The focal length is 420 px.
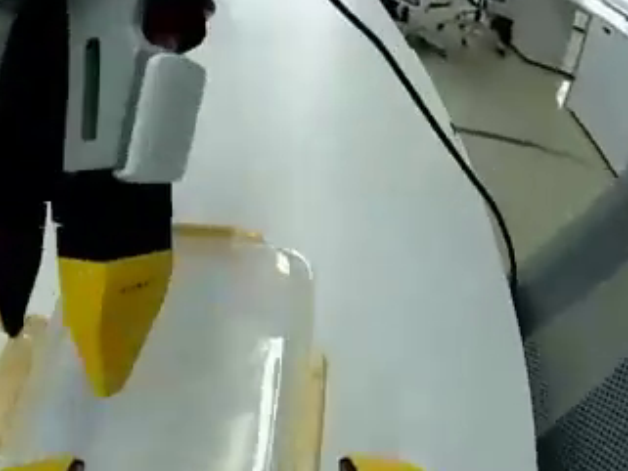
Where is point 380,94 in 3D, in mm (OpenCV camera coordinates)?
(80, -158, 449)

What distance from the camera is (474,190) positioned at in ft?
1.140

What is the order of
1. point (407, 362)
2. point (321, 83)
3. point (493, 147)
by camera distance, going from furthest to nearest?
1. point (493, 147)
2. point (321, 83)
3. point (407, 362)

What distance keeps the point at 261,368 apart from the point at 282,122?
0.249 meters

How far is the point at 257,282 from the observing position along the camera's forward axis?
25.7 centimetres

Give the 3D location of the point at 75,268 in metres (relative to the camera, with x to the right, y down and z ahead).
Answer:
(-0.062, 0.008, 0.095)

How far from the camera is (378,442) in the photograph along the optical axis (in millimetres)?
194

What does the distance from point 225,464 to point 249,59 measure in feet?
1.517

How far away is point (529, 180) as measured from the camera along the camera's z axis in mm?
1832

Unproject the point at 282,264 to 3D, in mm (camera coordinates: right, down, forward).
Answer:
(-20, 19, 268)

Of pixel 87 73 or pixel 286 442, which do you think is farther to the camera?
pixel 286 442

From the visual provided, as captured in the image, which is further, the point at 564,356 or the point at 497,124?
the point at 497,124

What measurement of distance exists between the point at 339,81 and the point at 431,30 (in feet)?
9.987

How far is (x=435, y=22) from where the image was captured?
290.8 cm

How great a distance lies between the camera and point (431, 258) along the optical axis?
286mm

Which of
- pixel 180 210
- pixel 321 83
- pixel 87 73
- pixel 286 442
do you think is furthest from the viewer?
pixel 321 83

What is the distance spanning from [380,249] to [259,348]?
0.112 m

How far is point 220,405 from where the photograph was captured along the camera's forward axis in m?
0.199

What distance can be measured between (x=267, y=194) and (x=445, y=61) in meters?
2.869

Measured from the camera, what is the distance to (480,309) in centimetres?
26.0

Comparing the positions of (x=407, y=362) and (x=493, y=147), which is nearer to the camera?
(x=407, y=362)

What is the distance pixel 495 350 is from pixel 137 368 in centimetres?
21.7

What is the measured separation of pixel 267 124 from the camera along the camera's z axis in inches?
15.09
